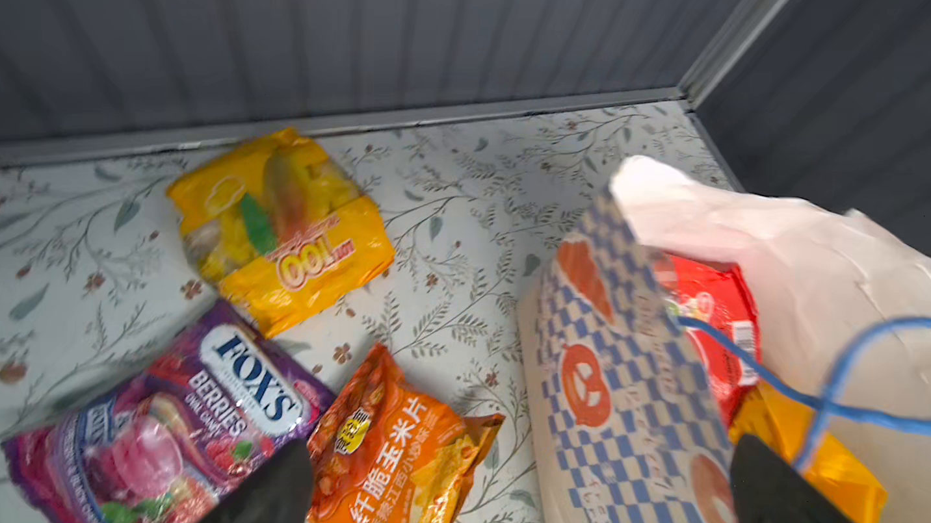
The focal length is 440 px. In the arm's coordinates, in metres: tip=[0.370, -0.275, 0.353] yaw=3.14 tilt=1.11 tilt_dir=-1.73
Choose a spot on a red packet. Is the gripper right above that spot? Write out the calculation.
Red packet: at (708, 294)
Going straight down, the gripper lands at: (399, 522)
Gap right in the picture ≈ 0.208 m
Gap up in the picture ≈ 0.136 m
Picture right, in the arm's axes = (cos(yaw), sin(yaw)) = (cos(3.14), sin(3.14)) = (-1.000, 0.002)
Picture up, in the arm's axes = (-sin(yaw), cos(yaw)) = (-0.002, -1.000)
Move = gap right × picture right + gap up × picture up = 0.208 × (-1.000, 0.002) + 0.136 × (-0.002, -1.000) = (-0.208, -0.136) m
New position = tip + move = (0.370, -0.275) + (-0.208, -0.136) = (0.162, -0.411) m
Distance to move = √((-0.208)² + (-0.136)²) = 0.249 m
Lined up (within 0.02 m)? 0.249 ≥ 0.02, so no
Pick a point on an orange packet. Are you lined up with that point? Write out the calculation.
Orange packet: at (396, 451)
Going straight down, the gripper lands at: (399, 522)
Gap right in the picture ≈ -0.009 m
Gap up in the picture ≈ 0.044 m
Picture right, in the arm's axes = (cos(yaw), sin(yaw)) = (cos(3.14), sin(3.14)) = (-1.000, 0.002)
Picture up, in the arm's axes = (-sin(yaw), cos(yaw)) = (-0.002, -1.000)
Move = gap right × picture right + gap up × picture up = -0.009 × (-1.000, 0.002) + 0.044 × (-0.002, -1.000) = (0.009, -0.044) m
New position = tip + move = (0.370, -0.275) + (0.009, -0.044) = (0.379, -0.319) m
Distance to move = √(0.009² + (-0.044)²) = 0.045 m
Lined up (within 0.02 m)? 0.045 ≥ 0.02, so no
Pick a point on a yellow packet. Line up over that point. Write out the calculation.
Yellow packet: at (283, 232)
Going straight down, the gripper lands at: (399, 522)
Gap right in the picture ≈ -0.131 m
Gap up in the picture ≈ 0.198 m
Picture right, in the arm's axes = (cos(yaw), sin(yaw)) = (cos(3.14), sin(3.14)) = (-1.000, 0.002)
Picture up, in the arm's axes = (-sin(yaw), cos(yaw)) = (-0.002, -1.000)
Move = gap right × picture right + gap up × picture up = -0.131 × (-1.000, 0.002) + 0.198 × (-0.002, -1.000) = (0.131, -0.198) m
New position = tip + move = (0.370, -0.275) + (0.131, -0.198) = (0.501, -0.473) m
Distance to move = √(0.131² + (-0.198)²) = 0.237 m
Lined up before moving (within 0.02 m)? 0.237 ≥ 0.02, so no
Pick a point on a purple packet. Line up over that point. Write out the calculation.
Purple packet: at (123, 473)
Going straight down, the gripper lands at: (399, 522)
Gap right in the picture ≈ -0.186 m
Gap up in the picture ≈ 0.026 m
Picture right, in the arm's axes = (cos(yaw), sin(yaw)) = (cos(3.14), sin(3.14)) = (-1.000, 0.002)
Picture up, in the arm's axes = (-sin(yaw), cos(yaw)) = (-0.002, -1.000)
Move = gap right × picture right + gap up × picture up = -0.186 × (-1.000, 0.002) + 0.026 × (-0.002, -1.000) = (0.186, -0.026) m
New position = tip + move = (0.370, -0.275) + (0.186, -0.026) = (0.556, -0.301) m
Distance to move = √(0.186² + (-0.026)²) = 0.188 m
Lined up before moving (within 0.02 m)? 0.188 ≥ 0.02, so no
